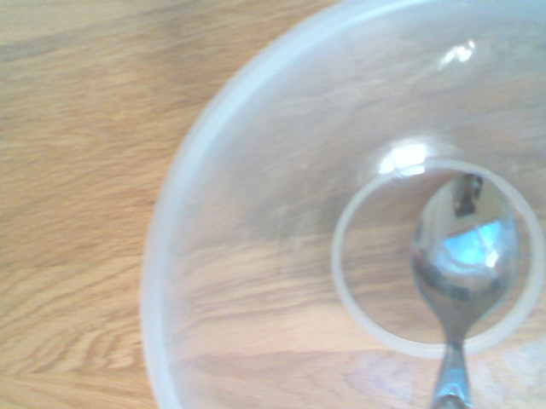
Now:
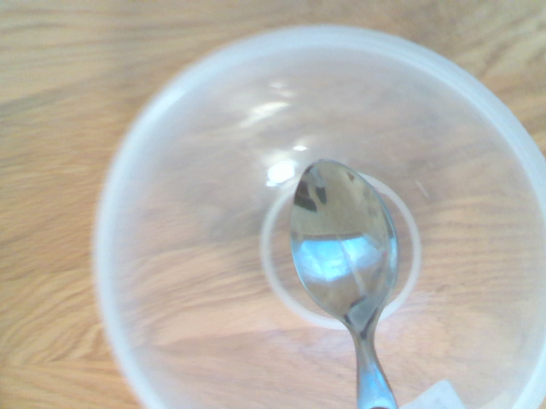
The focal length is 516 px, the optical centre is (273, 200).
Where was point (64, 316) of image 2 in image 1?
[49, 321]
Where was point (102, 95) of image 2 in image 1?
[108, 47]
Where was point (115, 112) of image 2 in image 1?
[124, 71]
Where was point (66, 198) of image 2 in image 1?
[56, 177]
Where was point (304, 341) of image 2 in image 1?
[350, 366]
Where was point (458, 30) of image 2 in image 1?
out of view
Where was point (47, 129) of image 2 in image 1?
[33, 88]
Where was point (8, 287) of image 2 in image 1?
out of view
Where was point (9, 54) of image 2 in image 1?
out of view
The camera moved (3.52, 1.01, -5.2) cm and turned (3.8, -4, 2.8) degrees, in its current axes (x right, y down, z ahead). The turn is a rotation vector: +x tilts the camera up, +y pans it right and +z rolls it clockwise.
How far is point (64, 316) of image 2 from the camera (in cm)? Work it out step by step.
Same point in image 1: (49, 321)
Lens distortion: small
With the camera's turn undone = (49, 321) rotated by (-3.8, 4, -2.8) degrees = (94, 364)
Disparity in y = 364 - 316 = 48 px
Pixels from centre = 364 - 200 = 164 px
Depth = (focal length * move down - pixels from centre * move ahead) / disparity = (516 * 1.01 - 164 * (-5.2)) / 48 = (521.16 - (-852.8)) / 48 = 1373.96 / 48 = 28.6 cm
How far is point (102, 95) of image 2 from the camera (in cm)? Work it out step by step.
Same point in image 1: (108, 47)
Lens distortion: small
With the camera's turn undone = (108, 47) rotated by (-3.8, 4, -2.8) degrees = (143, 93)
Disparity in x = 143 - 102 = 41 px
Pixels from centre = 143 - 273 = -130 px
Depth = (focal length * move right - pixels from centre * move ahead) / disparity = (516 * 3.52 - (-130) * (-5.2)) / 41 = (1816.32 - 676) / 41 = 1140.32 / 41 = 27.8 cm
